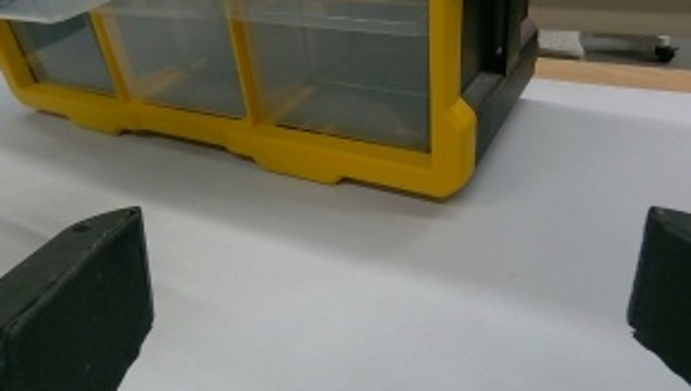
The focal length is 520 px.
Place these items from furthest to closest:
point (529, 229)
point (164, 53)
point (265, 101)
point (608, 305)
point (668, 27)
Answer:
point (668, 27) → point (164, 53) → point (265, 101) → point (529, 229) → point (608, 305)

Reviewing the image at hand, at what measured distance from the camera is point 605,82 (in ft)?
1.380

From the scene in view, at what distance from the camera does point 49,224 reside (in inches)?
11.69

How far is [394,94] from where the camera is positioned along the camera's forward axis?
0.862 ft

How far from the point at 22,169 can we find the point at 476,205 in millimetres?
304

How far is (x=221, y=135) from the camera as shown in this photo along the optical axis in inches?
12.95

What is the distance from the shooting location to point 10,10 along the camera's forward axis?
21.1cm

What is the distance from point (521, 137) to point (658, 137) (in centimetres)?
7.7

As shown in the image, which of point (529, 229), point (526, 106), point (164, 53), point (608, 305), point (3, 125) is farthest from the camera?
point (3, 125)

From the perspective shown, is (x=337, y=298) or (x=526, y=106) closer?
(x=337, y=298)

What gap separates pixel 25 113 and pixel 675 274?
1.628ft

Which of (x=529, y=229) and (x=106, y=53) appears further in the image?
(x=106, y=53)

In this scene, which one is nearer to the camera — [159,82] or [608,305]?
[608,305]

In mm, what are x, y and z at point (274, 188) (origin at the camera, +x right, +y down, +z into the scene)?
(-41, -4, 302)

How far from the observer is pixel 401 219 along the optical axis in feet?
0.872

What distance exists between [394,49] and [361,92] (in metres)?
0.033

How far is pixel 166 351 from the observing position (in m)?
0.210

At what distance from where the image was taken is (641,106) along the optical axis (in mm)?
340

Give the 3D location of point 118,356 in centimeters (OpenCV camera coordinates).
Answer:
(-3.5, 2.5, 8.1)

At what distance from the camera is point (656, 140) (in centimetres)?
30.5

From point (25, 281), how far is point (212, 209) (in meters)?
0.228

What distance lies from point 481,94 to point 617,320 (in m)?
0.122

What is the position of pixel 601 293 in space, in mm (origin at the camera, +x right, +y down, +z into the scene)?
(103, 40, 211)
